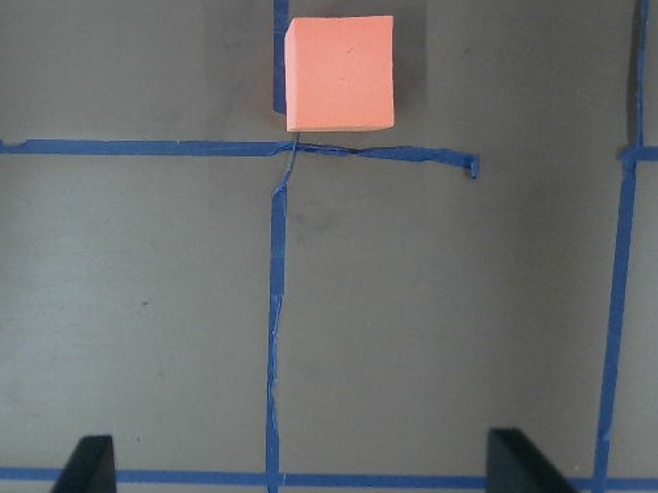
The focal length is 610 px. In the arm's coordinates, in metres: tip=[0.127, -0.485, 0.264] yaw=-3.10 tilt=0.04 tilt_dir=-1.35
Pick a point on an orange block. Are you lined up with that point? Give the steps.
Orange block: at (337, 59)
Spot straight below the gripper: (275, 285)
Gap right in the image ≈ 0.037 m
Gap up in the image ≈ 0.141 m
Image right, in the arm's axes = (cos(yaw), sin(yaw)) = (cos(-3.10), sin(-3.10)) = (-0.999, -0.042)
Image up, in the arm's axes = (-sin(yaw), cos(yaw)) = (0.042, -0.999)
Move = gap right × image right + gap up × image up = 0.037 × (-0.999, -0.042) + 0.141 × (0.042, -0.999) = (-0.031, -0.142) m
New position = tip + move = (0.127, -0.485) + (-0.031, -0.142) = (0.096, -0.627) m
Length of the move = √((-0.031)² + (-0.142)²) = 0.145 m
Lined up (within 0.02 m)? 0.145 ≥ 0.02, so no
